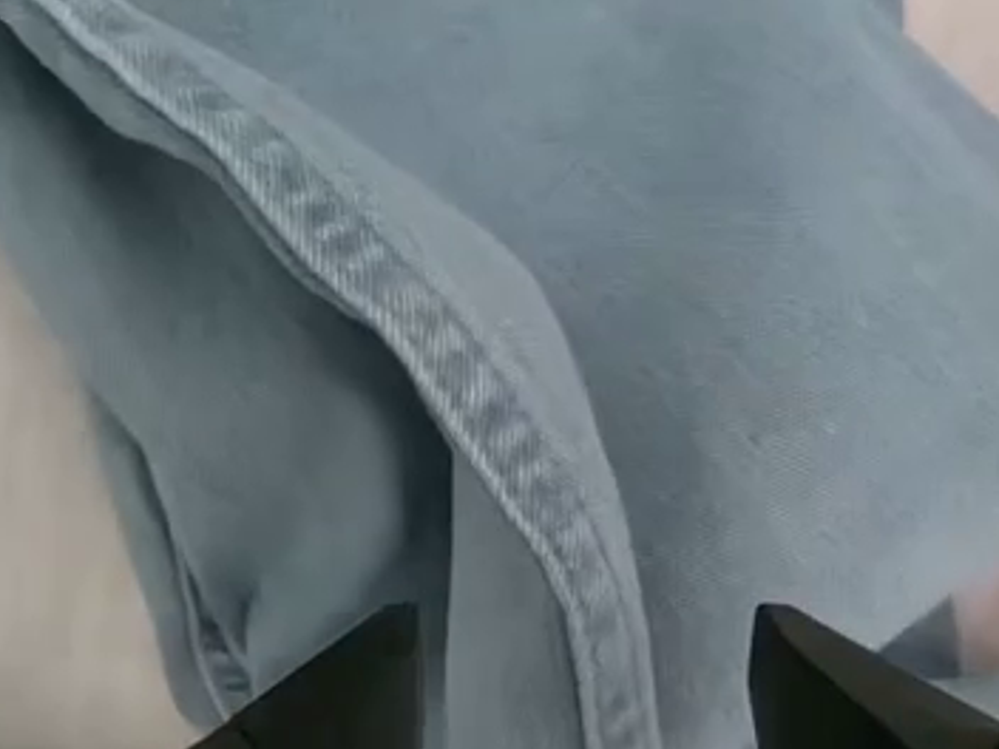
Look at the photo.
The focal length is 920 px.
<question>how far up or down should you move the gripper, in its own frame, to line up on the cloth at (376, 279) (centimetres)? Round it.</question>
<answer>up by 4 cm</answer>
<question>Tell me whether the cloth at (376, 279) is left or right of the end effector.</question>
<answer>left</answer>
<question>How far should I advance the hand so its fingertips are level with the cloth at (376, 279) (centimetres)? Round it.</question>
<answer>roughly 4 cm</answer>
